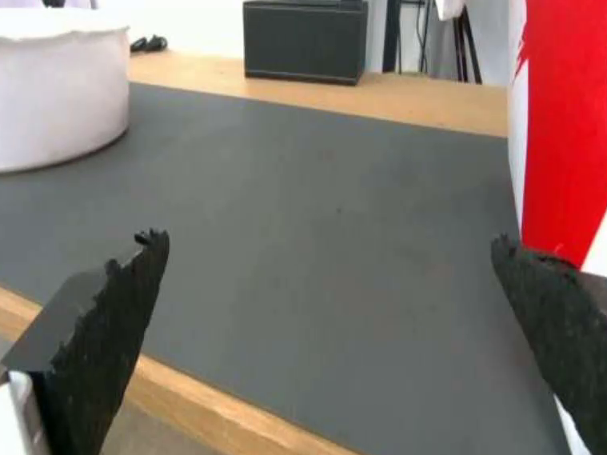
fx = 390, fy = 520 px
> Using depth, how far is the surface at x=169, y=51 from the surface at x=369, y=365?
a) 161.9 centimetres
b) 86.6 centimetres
b
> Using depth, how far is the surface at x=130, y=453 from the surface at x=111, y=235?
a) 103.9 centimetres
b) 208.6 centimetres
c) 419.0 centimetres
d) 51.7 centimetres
a
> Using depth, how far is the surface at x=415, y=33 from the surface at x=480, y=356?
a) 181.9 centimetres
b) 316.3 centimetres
a
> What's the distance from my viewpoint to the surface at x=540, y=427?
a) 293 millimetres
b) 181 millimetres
b
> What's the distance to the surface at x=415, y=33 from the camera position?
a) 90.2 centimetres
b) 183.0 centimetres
b
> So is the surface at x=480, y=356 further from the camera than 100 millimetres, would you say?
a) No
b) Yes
b
